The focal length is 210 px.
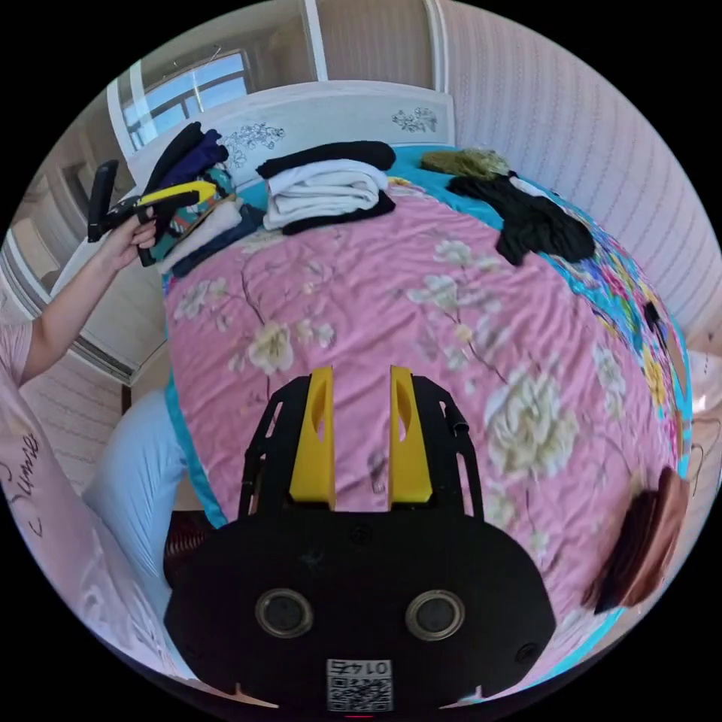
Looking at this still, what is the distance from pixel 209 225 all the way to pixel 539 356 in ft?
2.985

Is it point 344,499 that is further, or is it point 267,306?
point 267,306

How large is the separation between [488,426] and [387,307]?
258mm

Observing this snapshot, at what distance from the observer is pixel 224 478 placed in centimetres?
27.5

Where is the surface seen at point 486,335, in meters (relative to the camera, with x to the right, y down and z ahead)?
(0.217, -0.061, 0.337)

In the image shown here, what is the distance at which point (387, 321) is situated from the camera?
35.7 cm

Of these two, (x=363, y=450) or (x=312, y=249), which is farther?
(x=312, y=249)

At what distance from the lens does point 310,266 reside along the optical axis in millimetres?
421

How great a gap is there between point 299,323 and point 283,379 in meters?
0.105

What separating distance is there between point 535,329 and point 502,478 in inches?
10.95

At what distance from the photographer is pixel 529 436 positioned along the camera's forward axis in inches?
10.22

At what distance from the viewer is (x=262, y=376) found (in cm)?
32.8

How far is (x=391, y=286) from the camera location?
1.264 ft

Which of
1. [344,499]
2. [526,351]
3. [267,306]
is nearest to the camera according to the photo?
[344,499]

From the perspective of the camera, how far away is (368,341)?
13.53 inches

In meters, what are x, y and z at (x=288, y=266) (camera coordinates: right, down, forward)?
(-0.170, -0.233, 0.429)

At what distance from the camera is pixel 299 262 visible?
17.05 inches

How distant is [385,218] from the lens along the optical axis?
0.484m

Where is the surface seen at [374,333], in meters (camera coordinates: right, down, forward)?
(0.018, -0.061, 0.349)

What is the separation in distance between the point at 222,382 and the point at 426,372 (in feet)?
1.155

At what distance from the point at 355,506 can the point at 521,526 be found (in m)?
0.242

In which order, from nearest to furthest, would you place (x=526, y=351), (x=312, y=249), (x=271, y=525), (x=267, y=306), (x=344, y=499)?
(x=271, y=525) → (x=344, y=499) → (x=526, y=351) → (x=267, y=306) → (x=312, y=249)

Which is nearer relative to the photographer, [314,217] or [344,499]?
[344,499]
